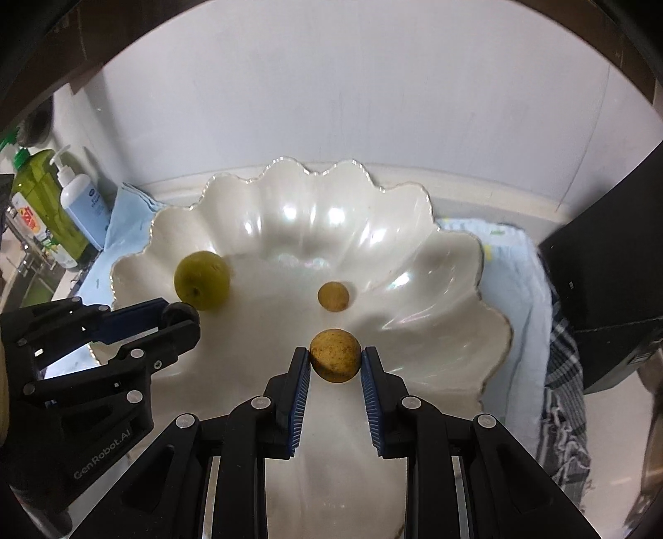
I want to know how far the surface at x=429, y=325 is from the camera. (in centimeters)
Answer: 15.7
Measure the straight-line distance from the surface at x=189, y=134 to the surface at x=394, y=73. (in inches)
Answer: 8.1
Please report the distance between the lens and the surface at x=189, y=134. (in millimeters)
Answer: 200
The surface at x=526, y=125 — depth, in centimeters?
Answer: 14.2
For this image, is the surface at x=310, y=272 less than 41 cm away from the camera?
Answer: yep
